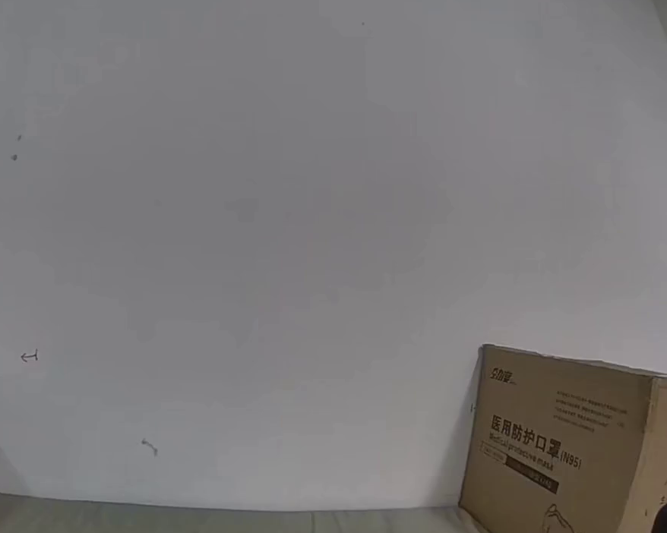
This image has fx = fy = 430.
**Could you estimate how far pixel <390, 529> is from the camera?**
Around 95.4 centimeters.

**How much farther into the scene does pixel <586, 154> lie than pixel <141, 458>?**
That's about 47.8 centimeters.

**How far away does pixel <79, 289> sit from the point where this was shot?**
About 95.0 centimeters from the camera.

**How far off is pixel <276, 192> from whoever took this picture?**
The depth is 111.7 centimeters.

